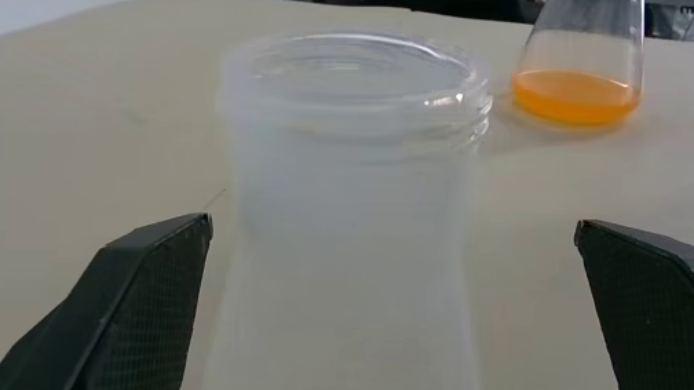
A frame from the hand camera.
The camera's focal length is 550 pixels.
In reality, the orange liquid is 3.8 centimeters wide.
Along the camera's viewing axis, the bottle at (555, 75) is 39.3 centimeters out.
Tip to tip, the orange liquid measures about 9.0 centimeters.
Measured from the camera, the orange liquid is 39.5 centimeters away.
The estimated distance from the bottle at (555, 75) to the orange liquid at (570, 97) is 2.0 centimeters.
